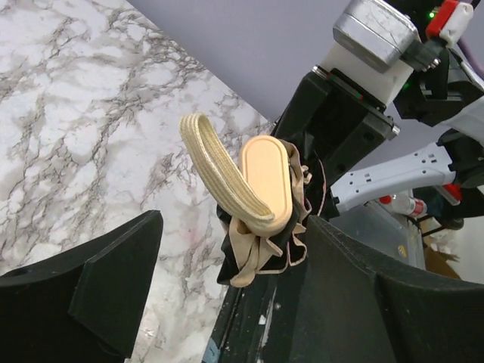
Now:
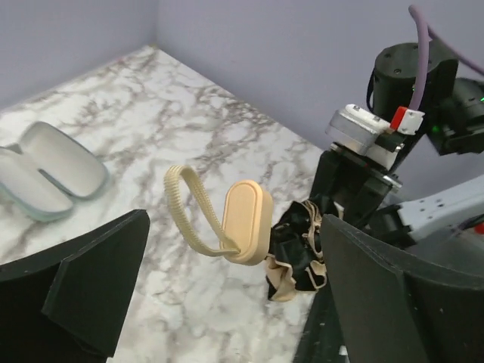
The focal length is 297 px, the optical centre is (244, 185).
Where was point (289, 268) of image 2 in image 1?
moved
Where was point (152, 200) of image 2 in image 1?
[39, 150]
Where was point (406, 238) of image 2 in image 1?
[333, 210]
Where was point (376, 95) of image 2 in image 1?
moved
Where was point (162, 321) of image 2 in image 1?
hidden
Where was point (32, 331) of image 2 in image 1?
on the gripper
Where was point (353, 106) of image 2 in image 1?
moved
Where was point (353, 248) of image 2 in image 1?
on the gripper
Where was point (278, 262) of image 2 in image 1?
moved
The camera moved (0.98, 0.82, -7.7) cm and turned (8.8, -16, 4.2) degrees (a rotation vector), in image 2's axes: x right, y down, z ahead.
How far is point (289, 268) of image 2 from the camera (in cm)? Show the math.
Same point in image 1: it moved, so can't triangulate
Depth by eye ≈ 26.3 cm
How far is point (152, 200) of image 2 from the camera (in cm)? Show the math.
Same point in image 1: (39, 150)
Lens distortion: small
With the camera's turn undone = (39, 150) rotated by (-8.8, 16, -4.2) degrees = (144, 208)
Shift in x = 144 − 152 = -8 px, too small to triangulate
Depth by eye ≈ 57.2 cm
